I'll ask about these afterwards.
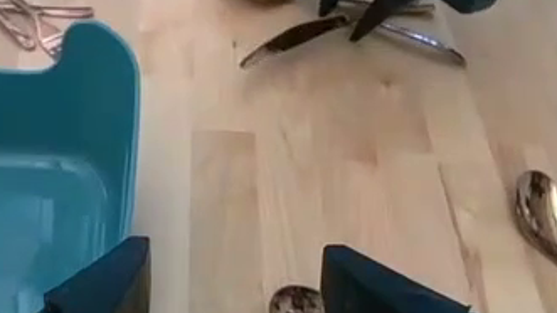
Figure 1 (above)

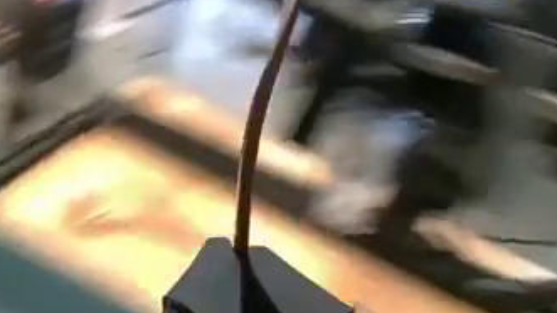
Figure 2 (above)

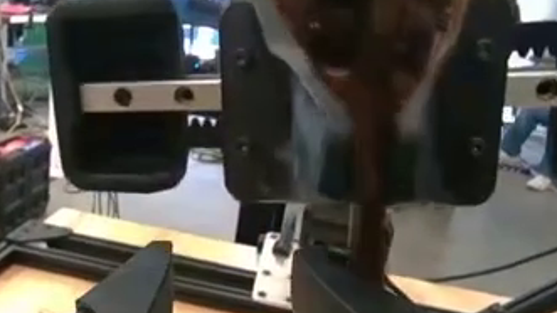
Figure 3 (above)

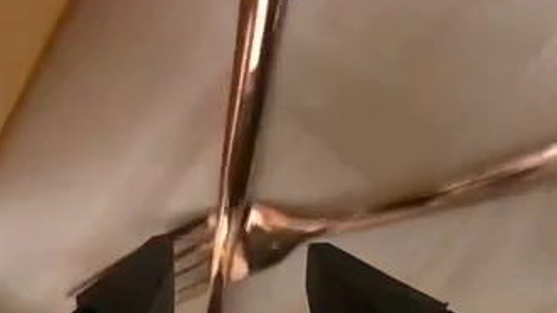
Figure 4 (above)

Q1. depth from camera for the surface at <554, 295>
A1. 153 mm

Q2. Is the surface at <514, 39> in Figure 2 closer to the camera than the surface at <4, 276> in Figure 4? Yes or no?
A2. No

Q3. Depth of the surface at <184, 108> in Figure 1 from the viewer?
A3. 421 mm

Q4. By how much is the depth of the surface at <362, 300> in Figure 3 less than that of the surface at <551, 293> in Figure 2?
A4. 537 mm

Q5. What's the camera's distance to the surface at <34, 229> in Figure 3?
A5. 642 mm

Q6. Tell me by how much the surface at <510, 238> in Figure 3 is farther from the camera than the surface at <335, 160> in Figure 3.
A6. 3247 mm

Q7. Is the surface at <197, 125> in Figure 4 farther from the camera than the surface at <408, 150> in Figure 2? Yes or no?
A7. No

